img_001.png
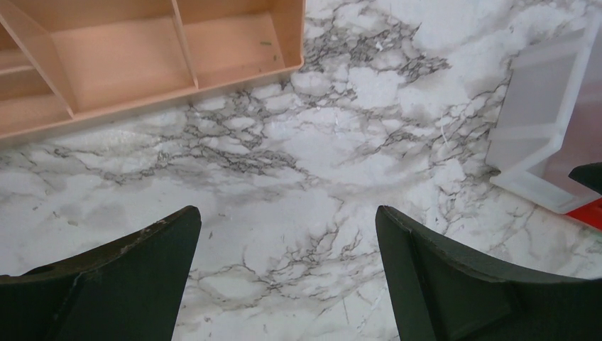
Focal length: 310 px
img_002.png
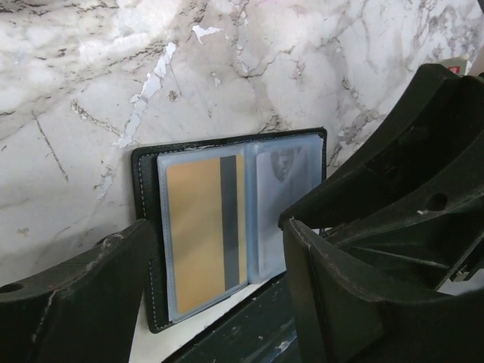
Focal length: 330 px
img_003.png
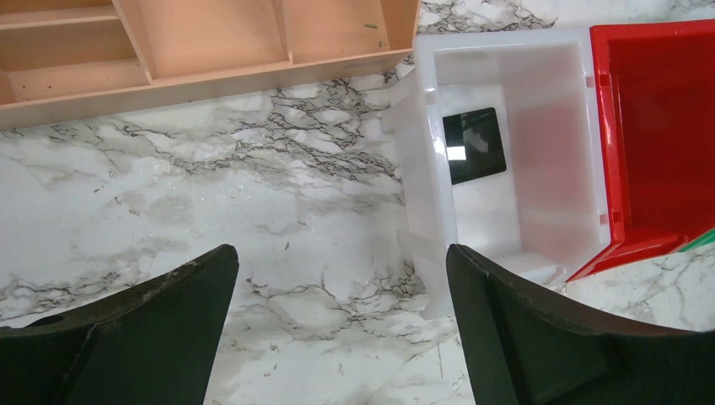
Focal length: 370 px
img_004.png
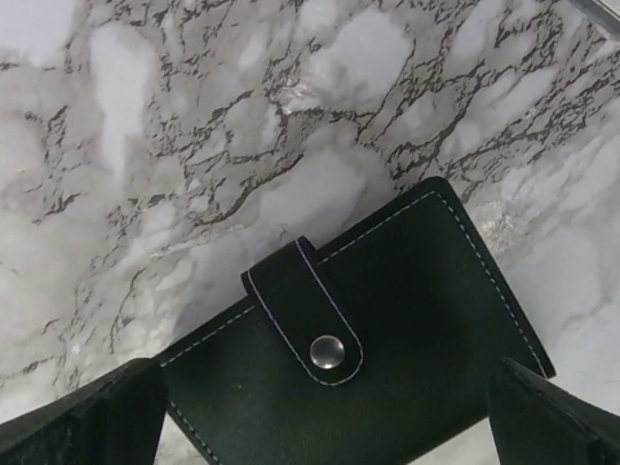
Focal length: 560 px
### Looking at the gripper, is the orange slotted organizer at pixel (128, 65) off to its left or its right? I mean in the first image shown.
The answer is left.

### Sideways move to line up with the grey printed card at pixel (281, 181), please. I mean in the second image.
40 mm to the right, roughly.

